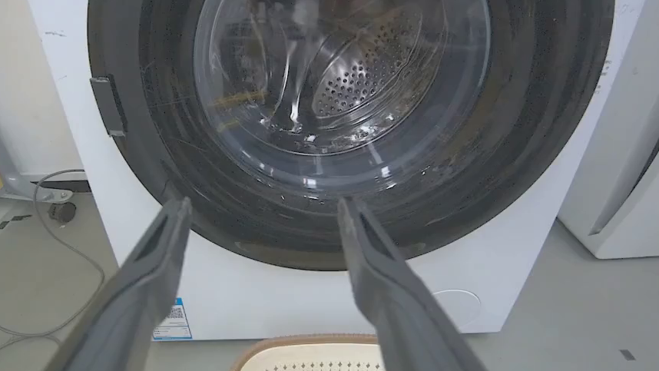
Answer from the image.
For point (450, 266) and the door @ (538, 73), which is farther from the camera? Point (450, 266)
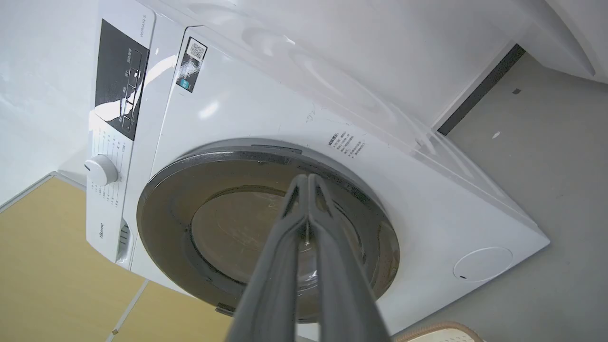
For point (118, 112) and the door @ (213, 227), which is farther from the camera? The door @ (213, 227)
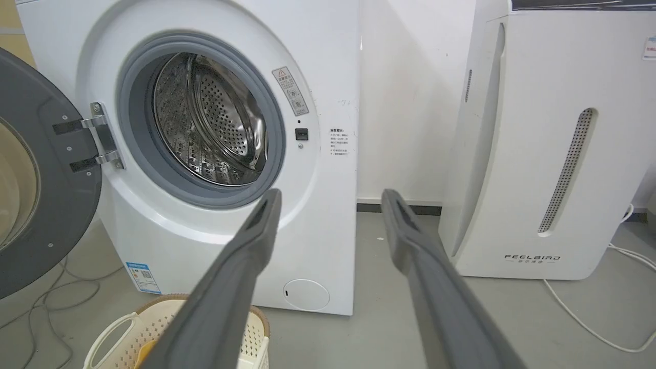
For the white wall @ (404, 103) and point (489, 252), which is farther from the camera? The white wall @ (404, 103)
